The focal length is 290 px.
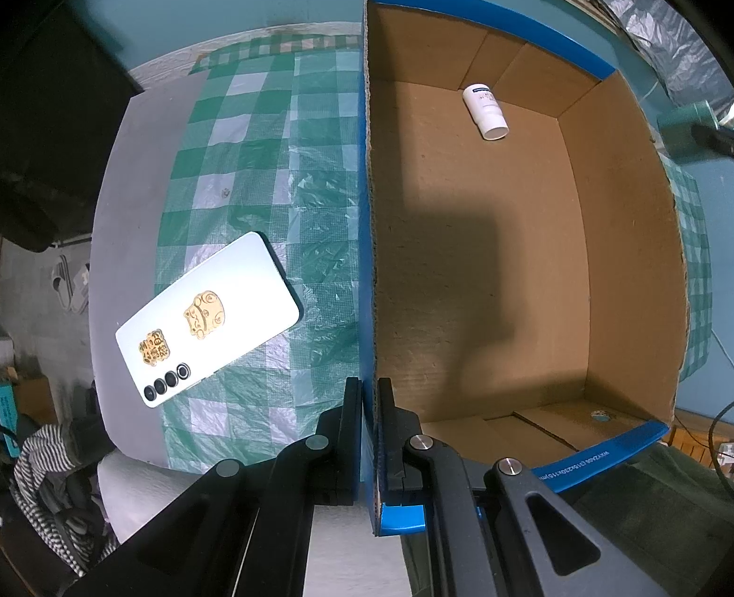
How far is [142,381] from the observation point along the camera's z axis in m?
0.179

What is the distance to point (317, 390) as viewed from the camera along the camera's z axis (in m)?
0.199

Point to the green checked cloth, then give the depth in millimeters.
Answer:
[273, 182], 201 millimeters

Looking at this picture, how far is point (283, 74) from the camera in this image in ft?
0.674

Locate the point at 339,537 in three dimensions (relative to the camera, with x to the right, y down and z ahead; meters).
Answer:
(-0.027, 0.233, 0.210)

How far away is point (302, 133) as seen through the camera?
0.204 metres

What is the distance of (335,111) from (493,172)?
0.144m

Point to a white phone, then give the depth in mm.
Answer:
(207, 318), 189 mm

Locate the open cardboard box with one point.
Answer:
(367, 229)

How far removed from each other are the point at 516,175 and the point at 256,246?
226mm

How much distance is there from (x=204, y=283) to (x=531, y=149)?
31.2cm

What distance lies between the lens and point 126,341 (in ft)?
0.588

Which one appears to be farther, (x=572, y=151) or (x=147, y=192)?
(x=572, y=151)

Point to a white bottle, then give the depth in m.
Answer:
(485, 111), 0.193 m

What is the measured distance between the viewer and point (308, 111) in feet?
0.675

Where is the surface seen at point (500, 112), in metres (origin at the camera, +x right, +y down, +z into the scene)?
(0.114, -0.161, 0.191)

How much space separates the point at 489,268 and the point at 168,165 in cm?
28.9

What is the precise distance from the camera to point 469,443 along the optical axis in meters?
0.165

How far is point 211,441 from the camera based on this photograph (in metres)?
0.188
